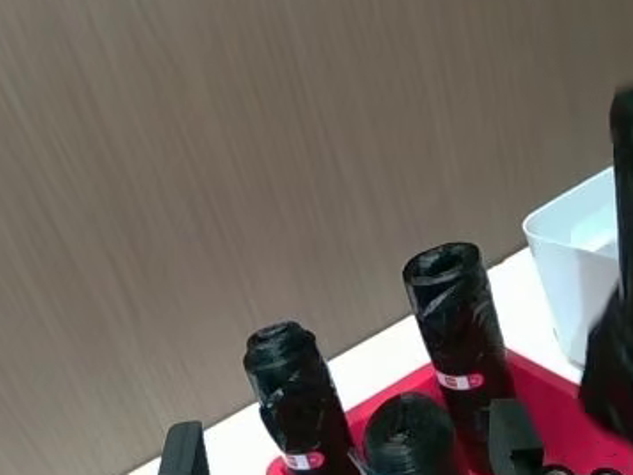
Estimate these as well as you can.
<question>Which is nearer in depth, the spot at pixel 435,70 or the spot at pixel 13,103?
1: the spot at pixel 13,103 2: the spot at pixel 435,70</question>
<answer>1</answer>
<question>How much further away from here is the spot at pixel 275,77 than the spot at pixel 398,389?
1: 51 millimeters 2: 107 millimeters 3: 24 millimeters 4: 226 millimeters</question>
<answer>2</answer>
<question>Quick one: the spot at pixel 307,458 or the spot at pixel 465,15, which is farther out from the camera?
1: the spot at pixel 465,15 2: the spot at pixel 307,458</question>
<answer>1</answer>
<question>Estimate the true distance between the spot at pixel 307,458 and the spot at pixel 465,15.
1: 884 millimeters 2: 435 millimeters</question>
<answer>2</answer>
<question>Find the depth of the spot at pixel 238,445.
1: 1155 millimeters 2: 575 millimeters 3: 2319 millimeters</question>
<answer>2</answer>
